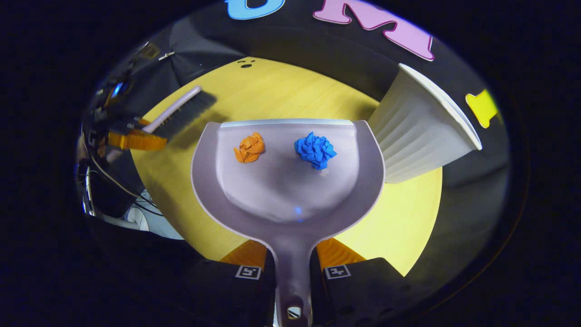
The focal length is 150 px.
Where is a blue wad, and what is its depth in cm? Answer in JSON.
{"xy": [316, 150], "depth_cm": 15.9}
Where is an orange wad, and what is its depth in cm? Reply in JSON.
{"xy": [248, 147], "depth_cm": 16.5}
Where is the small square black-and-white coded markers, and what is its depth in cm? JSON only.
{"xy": [248, 272], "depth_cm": 6.2}
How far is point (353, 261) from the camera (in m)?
0.075
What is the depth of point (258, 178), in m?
0.161
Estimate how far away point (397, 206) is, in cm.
21.9
